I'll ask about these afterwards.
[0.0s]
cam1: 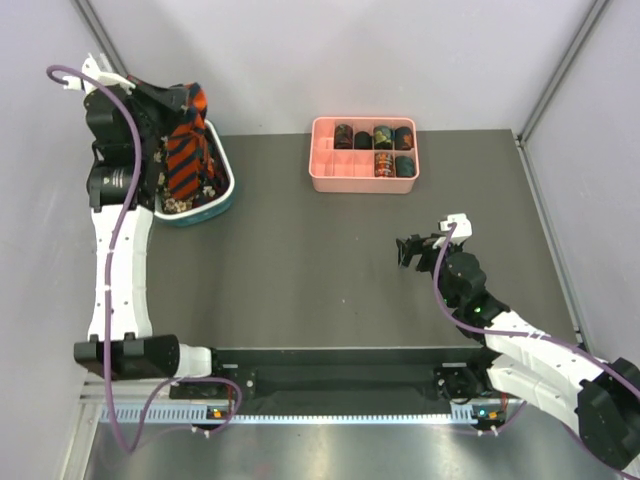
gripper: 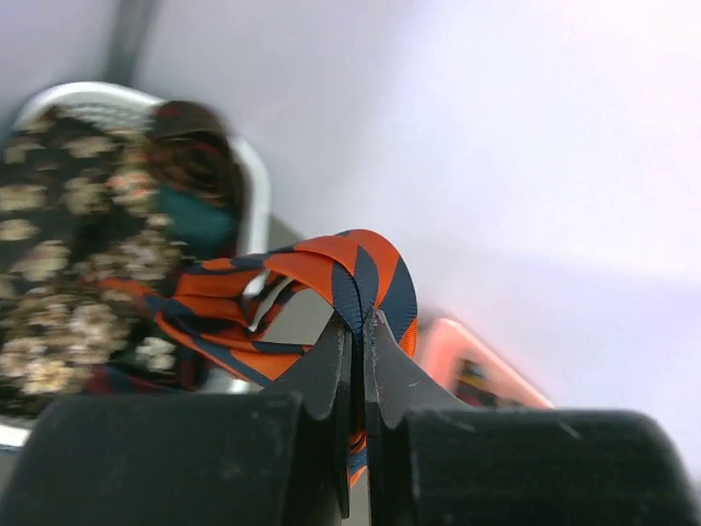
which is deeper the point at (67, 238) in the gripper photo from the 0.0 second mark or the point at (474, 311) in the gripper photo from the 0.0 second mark The more distant is the point at (474, 311) in the gripper photo from the 0.0 second mark.
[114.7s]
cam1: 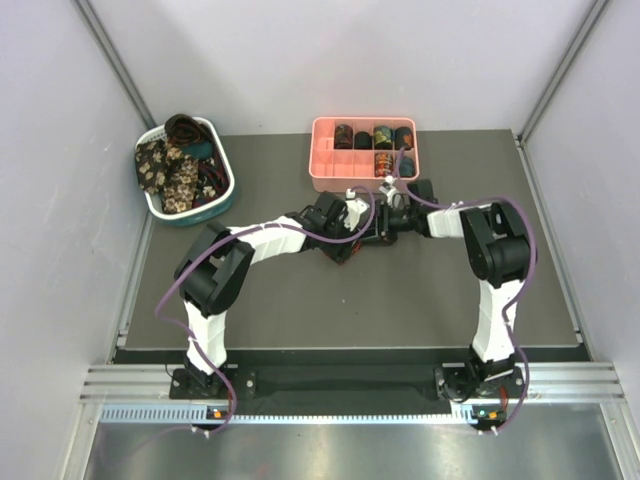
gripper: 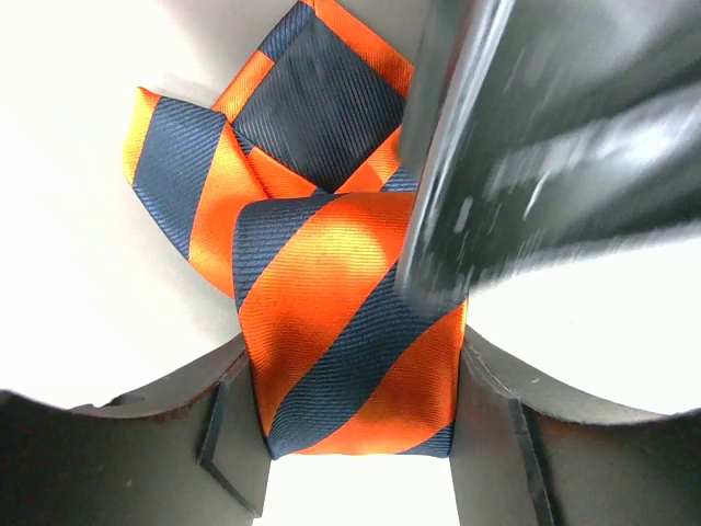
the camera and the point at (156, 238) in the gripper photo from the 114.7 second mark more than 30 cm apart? no
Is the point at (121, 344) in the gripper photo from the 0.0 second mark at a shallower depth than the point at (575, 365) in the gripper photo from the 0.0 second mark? yes
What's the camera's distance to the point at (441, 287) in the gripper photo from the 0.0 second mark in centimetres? I'd say 62.5 cm.
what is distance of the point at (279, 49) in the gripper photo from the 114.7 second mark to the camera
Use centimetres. It's roughly 13.1 cm from the lens.
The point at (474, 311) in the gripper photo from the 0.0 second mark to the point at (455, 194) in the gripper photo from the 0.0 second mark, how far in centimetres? Around 22.4 cm, point to point.
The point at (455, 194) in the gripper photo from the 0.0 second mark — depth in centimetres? Its depth is about 48.9 cm.
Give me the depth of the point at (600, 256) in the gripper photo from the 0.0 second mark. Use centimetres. Roughly 48.6 cm from the viewpoint.
